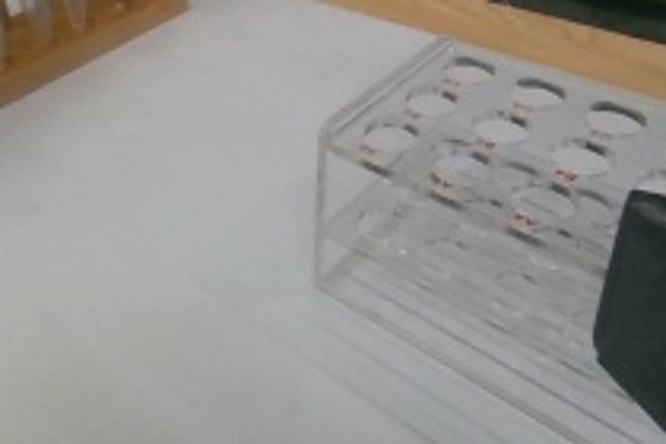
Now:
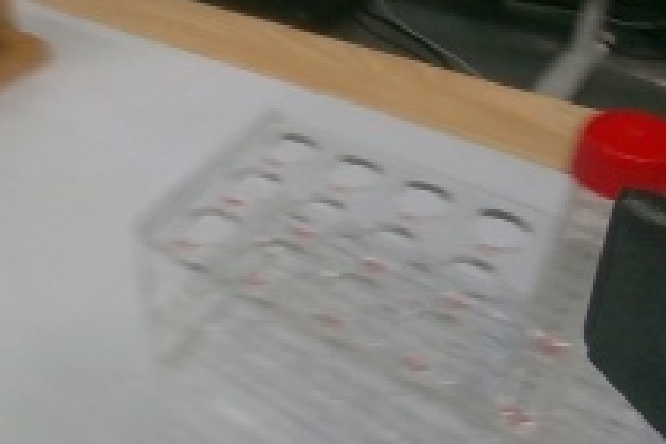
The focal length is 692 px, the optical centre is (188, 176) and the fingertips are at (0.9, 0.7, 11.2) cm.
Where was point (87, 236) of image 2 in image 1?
[236, 164]
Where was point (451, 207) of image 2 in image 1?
[644, 127]
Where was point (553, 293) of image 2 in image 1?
out of view
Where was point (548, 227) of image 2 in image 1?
out of view
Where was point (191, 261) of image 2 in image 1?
[374, 164]
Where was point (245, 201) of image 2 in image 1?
[425, 115]
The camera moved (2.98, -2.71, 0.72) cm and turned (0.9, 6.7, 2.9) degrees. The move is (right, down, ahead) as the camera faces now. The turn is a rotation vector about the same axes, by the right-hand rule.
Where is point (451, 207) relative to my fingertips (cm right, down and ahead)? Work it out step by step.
Match in image 1: (644, 127)
Lens distortion: small
Corrected for the turn = (644, 127) rotated by (-0.9, -6.7, -2.9) degrees = (533, 121)
Parallax in y = 121 − 207 = -86 px
Pixels from centre = 121 − 176 = -55 px
Depth = (focal length × move down − pixels from centre × move ahead) / parallax = (692 × (-2.71) − (-55) × 0.72) / (-86) = (-1875.32 − (-39.6)) / (-86) = -1835.72 / (-86) = 21.3 cm
Right of the camera = (x − centre x) × depth / focal length = (451 − 188) × 21.3 / 692 = 8.1 cm
Down from the camera = (y − centre y) × depth / focal length = (207 − 176) × 21.3 / 692 = 1.0 cm
From the fingertips = (right, down, depth) − fingertips = (8.1, 1.0, 21.3) − (0.9, 0.7, 11.2) = (7.2, 0.3, 10.1) cm
Between the fingers? no
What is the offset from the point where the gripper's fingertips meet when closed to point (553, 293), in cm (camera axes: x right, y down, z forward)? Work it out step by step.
Match in image 1: out of view, so can't triangulate
Depth ≈ 17.7 cm
Right of the camera = (x − centre x) × depth / focal length = (553 − 188) × 17.7 / 692 = 9.3 cm
Down from the camera = (y − centre y) × depth / focal length = (293 − 176) × 17.7 / 692 = 3.0 cm
From the fingertips = (right, down, depth) − fingertips = (9.3, 3.0, 17.7) − (0.9, 0.7, 11.2) = (8.4, 2.3, 6.5) cm
Between the fingers? no
